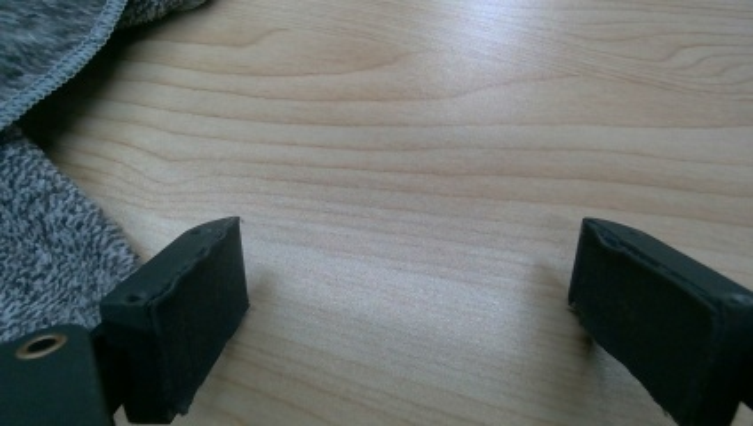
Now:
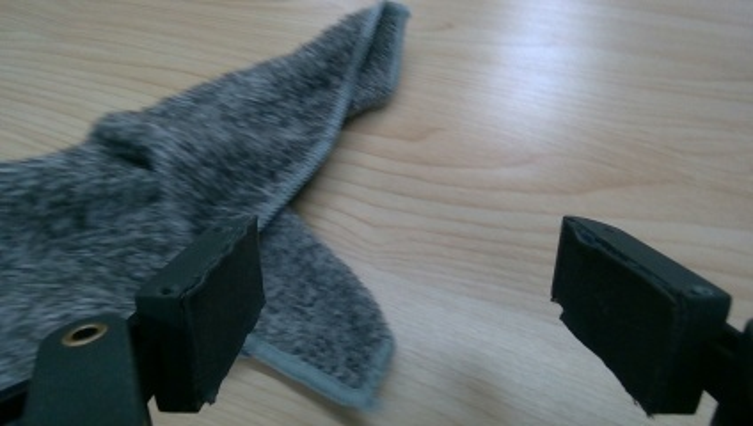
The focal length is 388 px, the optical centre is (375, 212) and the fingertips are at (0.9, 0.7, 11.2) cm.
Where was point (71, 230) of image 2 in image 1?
out of view
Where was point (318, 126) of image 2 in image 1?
[80, 25]
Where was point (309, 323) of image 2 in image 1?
[34, 303]
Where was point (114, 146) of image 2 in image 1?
out of view
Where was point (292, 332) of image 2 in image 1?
[4, 319]
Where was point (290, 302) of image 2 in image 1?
[9, 276]
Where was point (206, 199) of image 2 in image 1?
out of view
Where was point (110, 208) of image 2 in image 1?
out of view
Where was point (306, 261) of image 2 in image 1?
[36, 214]
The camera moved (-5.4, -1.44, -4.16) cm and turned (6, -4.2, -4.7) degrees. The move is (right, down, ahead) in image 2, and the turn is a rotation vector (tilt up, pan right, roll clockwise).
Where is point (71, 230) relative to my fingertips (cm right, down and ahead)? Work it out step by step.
Match in image 1: out of view, so can't triangulate
Depth by eye ≈ 14.6 cm
Right of the camera ≈ -11.6 cm
Down from the camera ≈ 0.7 cm
Offset = (right, down, depth) − fingertips = (-11.6, 0.7, 14.6) − (0.9, 0.7, 11.2) = (-12.5, 0.0, 3.4) cm
Between the fingers? no
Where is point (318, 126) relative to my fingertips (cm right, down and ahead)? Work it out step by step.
Match in image 1: (80, 25)
Lens distortion: small
With the camera's turn undone = (80, 25) rotated by (-6, 4.2, 4.7) degrees = (147, 60)
Parallax in x = 147 − 318 = -171 px
Pixels from centre = 147 − 375 = -228 px
Depth = (focal length × move right − pixels from centre × move ahead) / parallax = (388 × (-5.4) − (-228) × (-4.16)) / (-171) = (-2095.2 − 948.48) / (-171) = -3043.68 / (-171) = 17.8 cm
Right of the camera = (x − centre x) × depth / focal length = (318 − 375) × 17.8 / 388 = -2.6 cm
Down from the camera = (y − centre y) × depth / focal length = (126 − 212) × 17.8 / 388 = -3.9 cm
Offset = (right, down, depth) − fingertips = (-2.6, -3.9, 17.8) − (0.9, 0.7, 11.2) = (-3.5, -4.6, 6.6) cm
Between the fingers? no
